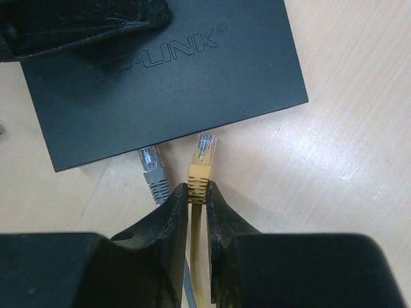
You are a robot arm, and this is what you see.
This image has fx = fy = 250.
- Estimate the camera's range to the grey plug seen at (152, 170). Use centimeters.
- About 16.3 centimeters.
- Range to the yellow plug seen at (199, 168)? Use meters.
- Looks like 0.147 meters.
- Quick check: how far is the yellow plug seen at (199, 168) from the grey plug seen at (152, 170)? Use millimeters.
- About 34 millimeters.
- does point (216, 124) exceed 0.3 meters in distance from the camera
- no
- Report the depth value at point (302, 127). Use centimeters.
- 16.7 centimeters.
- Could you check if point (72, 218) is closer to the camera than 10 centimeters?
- no
